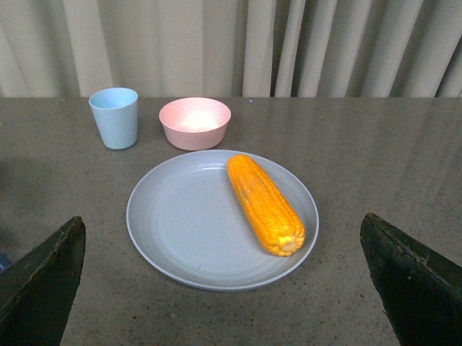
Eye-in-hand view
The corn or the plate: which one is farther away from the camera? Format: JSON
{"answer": "plate"}
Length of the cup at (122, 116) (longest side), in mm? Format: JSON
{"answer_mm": 102}
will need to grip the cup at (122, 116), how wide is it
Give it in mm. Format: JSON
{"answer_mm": 65}
